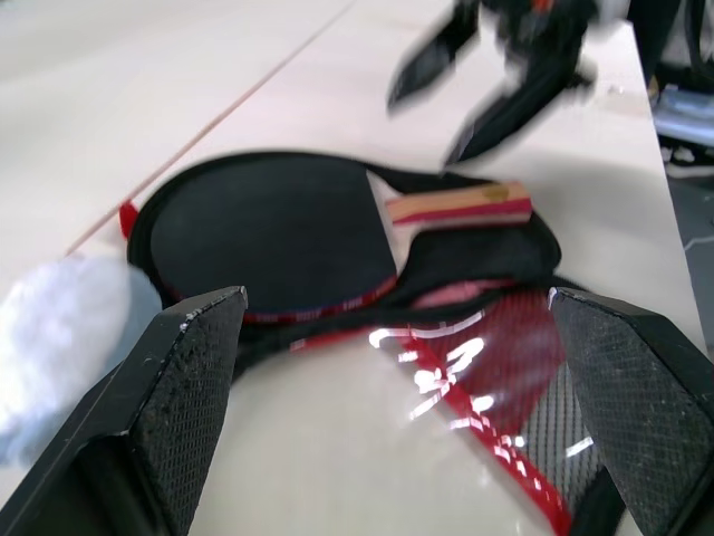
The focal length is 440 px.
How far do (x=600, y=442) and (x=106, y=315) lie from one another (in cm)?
17.9

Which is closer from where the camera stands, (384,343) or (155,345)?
(155,345)

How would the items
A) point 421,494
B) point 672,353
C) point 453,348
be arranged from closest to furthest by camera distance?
point 672,353 < point 421,494 < point 453,348

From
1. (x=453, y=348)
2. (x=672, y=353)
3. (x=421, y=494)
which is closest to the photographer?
(x=672, y=353)

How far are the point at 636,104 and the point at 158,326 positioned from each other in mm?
530

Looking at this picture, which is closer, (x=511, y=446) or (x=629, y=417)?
(x=629, y=417)

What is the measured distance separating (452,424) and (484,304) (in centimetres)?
7.4

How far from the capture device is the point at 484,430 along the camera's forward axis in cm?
21.4

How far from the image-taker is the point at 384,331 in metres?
0.247

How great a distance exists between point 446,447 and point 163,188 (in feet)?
0.801

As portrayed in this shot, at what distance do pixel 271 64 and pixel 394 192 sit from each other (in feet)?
0.810

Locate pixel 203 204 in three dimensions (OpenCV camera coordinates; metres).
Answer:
(-0.100, -0.043, 0.290)

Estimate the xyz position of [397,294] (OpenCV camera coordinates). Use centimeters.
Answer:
(2.5, 1.4, 25.5)

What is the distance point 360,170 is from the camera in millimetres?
320

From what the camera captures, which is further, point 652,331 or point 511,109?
point 511,109

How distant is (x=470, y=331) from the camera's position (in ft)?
0.812

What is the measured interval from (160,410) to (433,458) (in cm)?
17.1

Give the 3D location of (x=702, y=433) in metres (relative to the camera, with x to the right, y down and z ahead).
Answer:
(0.046, 0.022, 0.057)

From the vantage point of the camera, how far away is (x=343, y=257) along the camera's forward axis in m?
0.267

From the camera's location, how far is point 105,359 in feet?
0.558

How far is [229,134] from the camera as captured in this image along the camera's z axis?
0.362 meters

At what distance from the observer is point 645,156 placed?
380 millimetres

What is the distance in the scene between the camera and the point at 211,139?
1.171 feet
